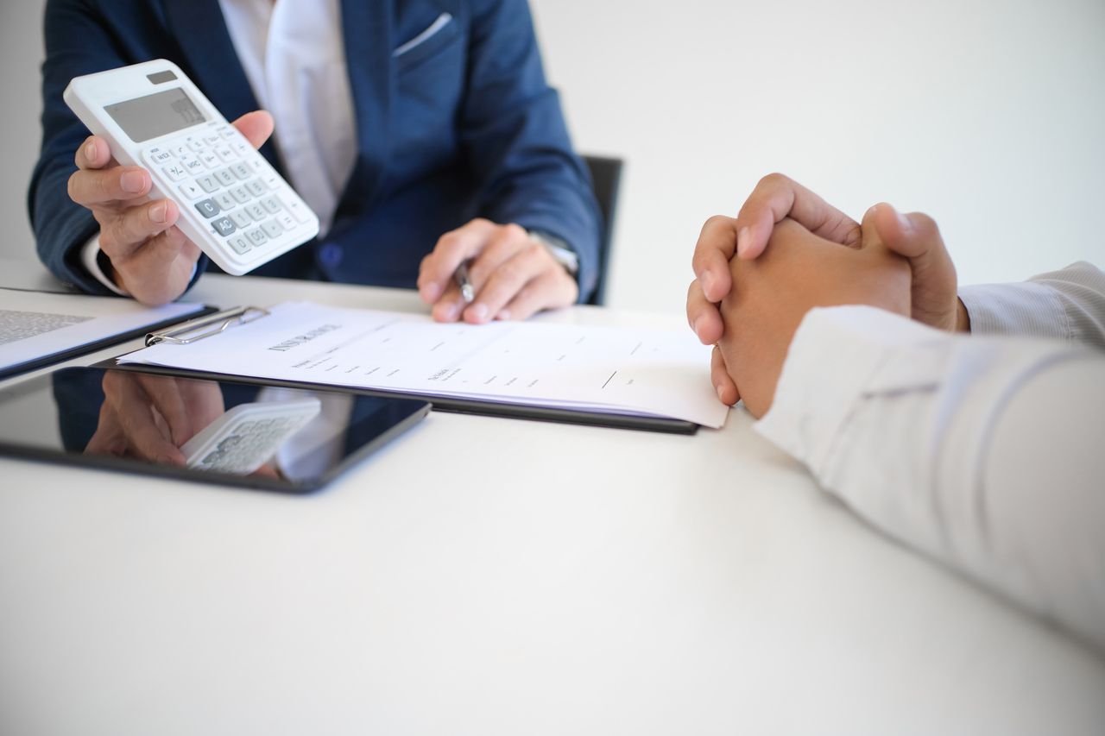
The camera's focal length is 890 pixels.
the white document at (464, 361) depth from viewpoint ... 45 cm
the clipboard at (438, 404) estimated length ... 26 cm
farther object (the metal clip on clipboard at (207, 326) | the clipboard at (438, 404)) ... the metal clip on clipboard
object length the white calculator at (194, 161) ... 14 cm
